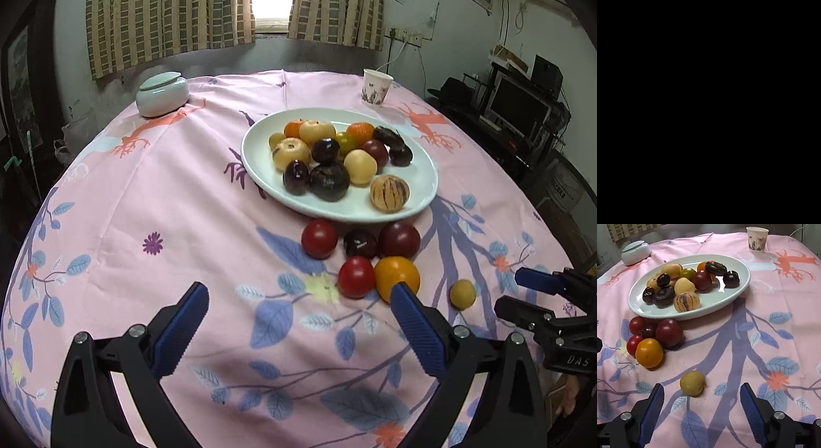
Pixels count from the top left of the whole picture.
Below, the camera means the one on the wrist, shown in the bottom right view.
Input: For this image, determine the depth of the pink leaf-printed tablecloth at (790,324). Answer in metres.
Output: 0.199 m
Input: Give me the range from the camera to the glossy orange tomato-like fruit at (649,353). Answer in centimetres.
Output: 18.2 cm
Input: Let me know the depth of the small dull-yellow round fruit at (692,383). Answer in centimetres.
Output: 15.7 cm
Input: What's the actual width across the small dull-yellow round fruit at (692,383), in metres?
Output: 0.028 m
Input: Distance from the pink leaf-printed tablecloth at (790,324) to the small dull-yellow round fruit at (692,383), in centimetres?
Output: 16.6 cm
